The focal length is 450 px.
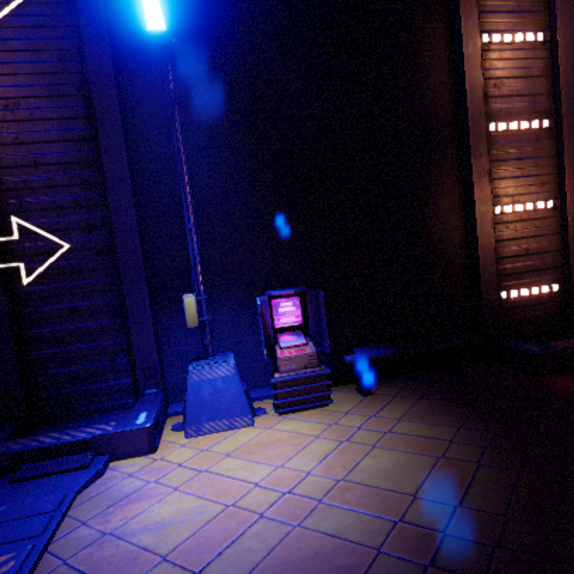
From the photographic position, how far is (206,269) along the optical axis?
8.30m

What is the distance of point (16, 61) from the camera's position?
7461 mm

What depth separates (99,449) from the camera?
21.1 feet

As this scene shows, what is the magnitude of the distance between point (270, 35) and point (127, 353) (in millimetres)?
6203

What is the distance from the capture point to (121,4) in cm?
778

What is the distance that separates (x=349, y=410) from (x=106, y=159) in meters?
5.65

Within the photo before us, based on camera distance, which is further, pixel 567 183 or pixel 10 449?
pixel 567 183

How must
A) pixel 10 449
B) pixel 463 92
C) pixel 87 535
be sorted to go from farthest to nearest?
pixel 463 92 → pixel 10 449 → pixel 87 535

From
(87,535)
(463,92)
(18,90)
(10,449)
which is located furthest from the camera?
(463,92)

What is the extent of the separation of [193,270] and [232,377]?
1787 millimetres

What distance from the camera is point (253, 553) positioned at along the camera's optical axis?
4.10 meters

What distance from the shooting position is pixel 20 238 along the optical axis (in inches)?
301

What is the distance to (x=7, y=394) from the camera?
7.60 m

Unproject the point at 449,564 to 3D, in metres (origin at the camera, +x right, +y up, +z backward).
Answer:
(1.33, -2.26, -3.58)

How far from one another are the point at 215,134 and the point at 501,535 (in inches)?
286

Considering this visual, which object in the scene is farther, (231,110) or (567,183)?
(567,183)

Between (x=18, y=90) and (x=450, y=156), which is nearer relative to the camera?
(x=18, y=90)

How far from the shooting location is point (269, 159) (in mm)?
8330

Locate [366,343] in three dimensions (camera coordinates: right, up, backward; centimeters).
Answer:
(160, -113, -887)

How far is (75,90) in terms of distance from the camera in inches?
300

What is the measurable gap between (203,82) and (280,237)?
3.02 m

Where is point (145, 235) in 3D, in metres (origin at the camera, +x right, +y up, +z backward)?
(-2.46, 0.91, -8.12)

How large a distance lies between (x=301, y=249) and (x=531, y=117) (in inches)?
214
